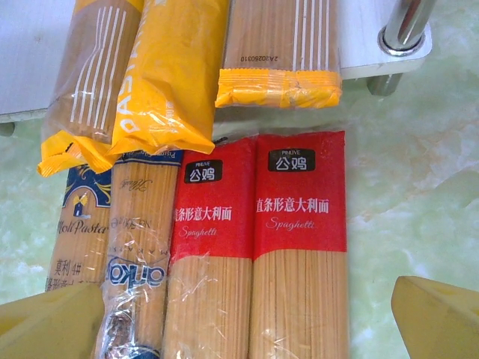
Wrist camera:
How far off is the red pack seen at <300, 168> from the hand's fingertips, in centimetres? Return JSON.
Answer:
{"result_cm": 16.6}
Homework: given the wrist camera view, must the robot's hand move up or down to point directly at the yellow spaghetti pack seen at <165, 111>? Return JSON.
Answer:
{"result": "up"}
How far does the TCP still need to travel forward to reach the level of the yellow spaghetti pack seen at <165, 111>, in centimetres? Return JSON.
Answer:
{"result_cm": 13.1}
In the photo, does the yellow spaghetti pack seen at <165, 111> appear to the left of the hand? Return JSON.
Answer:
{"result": true}
